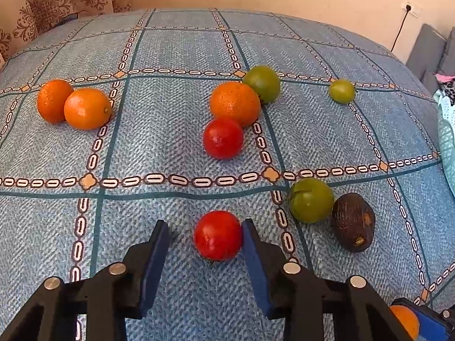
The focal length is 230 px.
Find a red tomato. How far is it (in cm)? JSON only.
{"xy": [218, 236], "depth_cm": 10.9}
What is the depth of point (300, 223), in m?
0.136
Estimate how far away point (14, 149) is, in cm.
15.4
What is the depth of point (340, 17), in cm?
84.1
